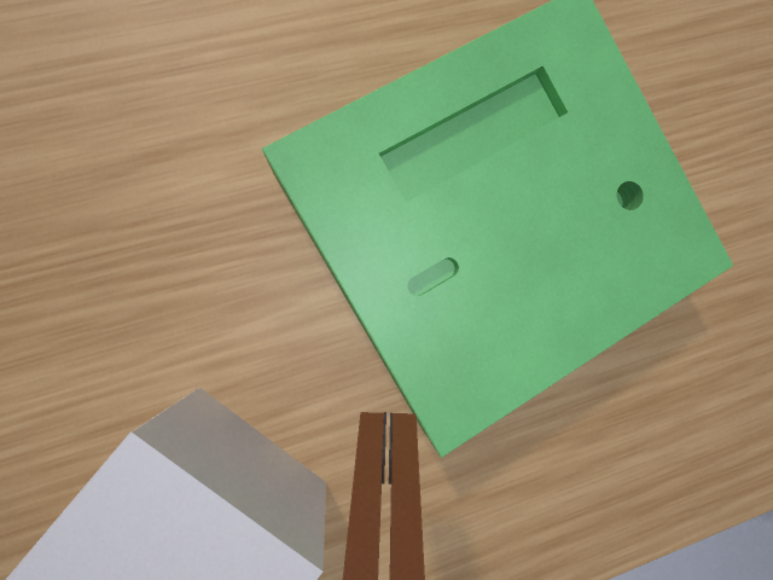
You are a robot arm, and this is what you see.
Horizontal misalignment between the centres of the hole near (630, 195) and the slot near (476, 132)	7 centimeters
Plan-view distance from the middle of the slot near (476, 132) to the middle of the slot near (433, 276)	6 centimeters
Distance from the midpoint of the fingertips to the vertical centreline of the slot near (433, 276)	5 centimeters
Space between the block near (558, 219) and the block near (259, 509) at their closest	5 centimeters
